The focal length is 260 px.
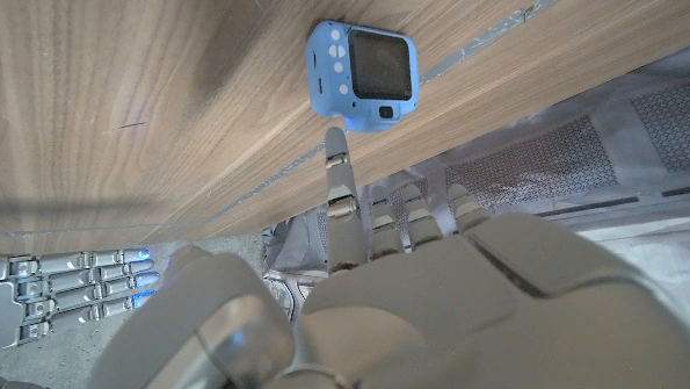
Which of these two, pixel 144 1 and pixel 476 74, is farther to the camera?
pixel 476 74

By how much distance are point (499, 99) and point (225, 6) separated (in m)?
0.331

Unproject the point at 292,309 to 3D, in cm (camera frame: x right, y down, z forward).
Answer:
(-15.9, 32.1, 78.2)

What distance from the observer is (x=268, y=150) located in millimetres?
325

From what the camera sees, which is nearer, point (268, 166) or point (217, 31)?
point (217, 31)

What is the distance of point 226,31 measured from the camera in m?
0.161

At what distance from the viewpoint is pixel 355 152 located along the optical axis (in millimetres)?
401

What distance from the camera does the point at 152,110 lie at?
0.697 ft

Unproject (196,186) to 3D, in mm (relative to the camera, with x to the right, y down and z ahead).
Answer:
(-223, -11, 389)

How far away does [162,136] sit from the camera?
24.9 centimetres

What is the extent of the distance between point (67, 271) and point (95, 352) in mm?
449

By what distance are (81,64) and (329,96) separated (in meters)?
0.152

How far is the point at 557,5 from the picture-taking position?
0.201 metres

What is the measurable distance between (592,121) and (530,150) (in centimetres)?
7.6

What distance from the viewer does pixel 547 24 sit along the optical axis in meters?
0.221

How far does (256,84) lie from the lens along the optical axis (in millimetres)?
209

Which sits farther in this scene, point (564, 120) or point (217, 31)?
point (564, 120)

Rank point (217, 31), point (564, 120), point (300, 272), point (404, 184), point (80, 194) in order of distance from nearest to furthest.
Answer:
point (217, 31) < point (80, 194) < point (564, 120) < point (404, 184) < point (300, 272)

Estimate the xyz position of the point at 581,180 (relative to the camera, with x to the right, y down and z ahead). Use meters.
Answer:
(0.315, -0.017, 0.341)

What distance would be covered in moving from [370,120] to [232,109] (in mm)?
136

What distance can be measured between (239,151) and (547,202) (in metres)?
0.419

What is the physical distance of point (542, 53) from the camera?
10.24 inches

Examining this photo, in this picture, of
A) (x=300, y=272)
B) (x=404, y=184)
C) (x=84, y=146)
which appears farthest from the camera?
(x=300, y=272)
